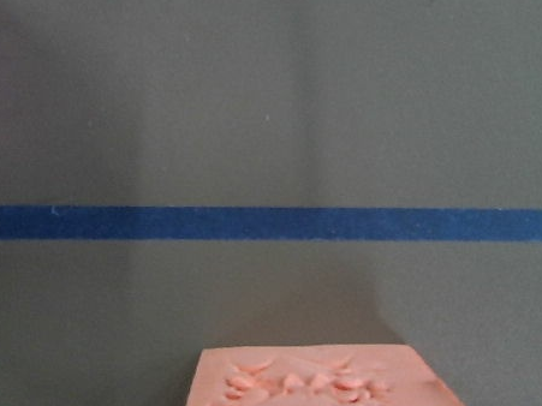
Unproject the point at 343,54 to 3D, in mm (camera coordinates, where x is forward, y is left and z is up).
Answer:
(161, -21, 43)

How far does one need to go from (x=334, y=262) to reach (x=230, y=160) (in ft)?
0.14

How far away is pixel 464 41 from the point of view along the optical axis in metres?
0.16

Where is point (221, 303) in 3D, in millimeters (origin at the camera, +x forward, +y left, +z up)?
(164, 14, -29)

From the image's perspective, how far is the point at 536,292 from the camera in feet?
0.55

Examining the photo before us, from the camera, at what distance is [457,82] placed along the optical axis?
0.534 feet

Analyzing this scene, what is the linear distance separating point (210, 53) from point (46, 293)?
0.275ft

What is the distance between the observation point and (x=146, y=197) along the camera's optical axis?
0.16 meters

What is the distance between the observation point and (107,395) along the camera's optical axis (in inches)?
6.47

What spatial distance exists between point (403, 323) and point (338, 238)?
0.03m

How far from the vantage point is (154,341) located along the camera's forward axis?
0.16 meters

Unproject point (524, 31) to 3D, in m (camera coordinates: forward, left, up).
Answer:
(0.162, -0.075, 0.050)

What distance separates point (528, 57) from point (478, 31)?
1.7 cm

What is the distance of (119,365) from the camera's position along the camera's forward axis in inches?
6.46

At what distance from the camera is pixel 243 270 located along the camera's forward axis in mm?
164

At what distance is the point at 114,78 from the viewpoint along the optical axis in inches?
6.25

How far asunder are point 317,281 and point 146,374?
0.06 meters

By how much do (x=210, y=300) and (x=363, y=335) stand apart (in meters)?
0.05
